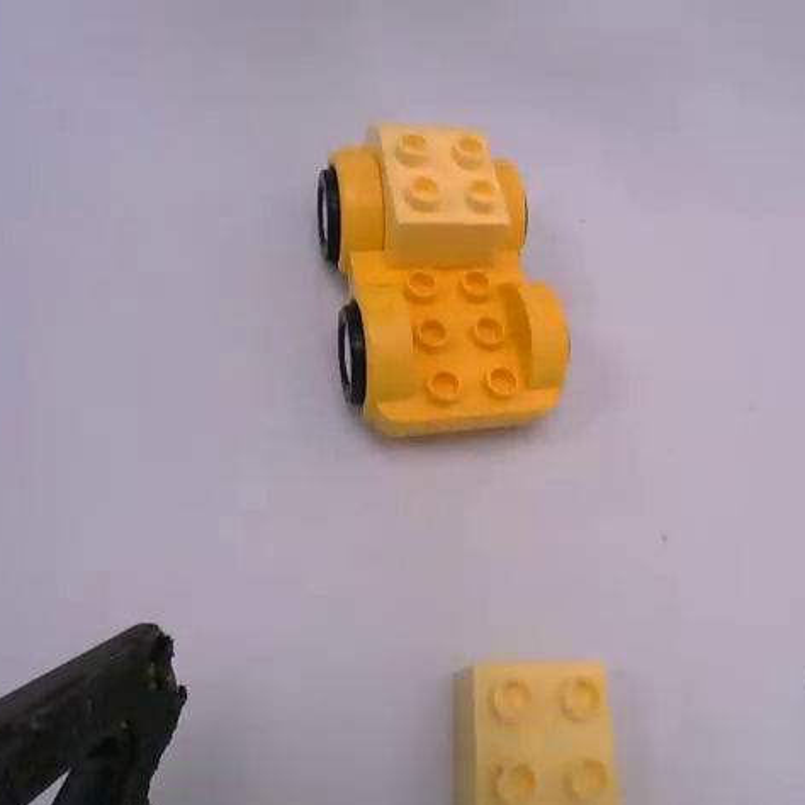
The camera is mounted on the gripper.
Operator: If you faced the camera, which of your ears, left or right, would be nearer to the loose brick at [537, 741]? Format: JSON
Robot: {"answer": "left"}
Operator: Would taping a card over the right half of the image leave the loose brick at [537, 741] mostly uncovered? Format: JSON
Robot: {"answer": "no"}
